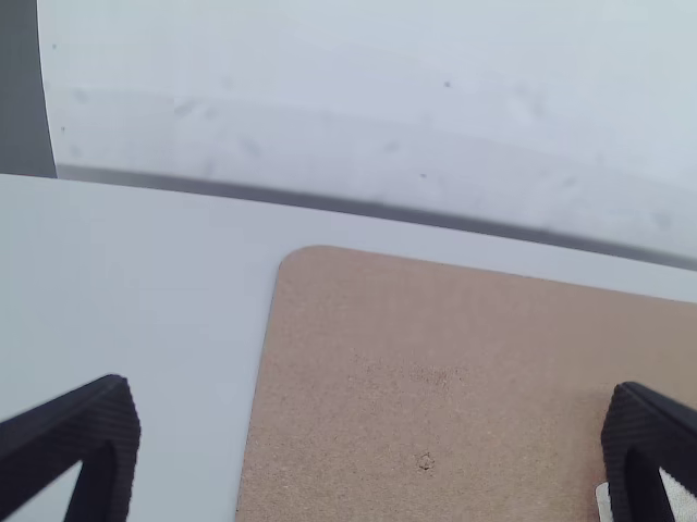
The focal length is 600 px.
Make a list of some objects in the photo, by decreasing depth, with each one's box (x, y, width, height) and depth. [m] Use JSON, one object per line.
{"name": "white object", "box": [0, 175, 697, 347], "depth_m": 0.444}
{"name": "brown board", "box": [236, 247, 461, 275], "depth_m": 0.423}

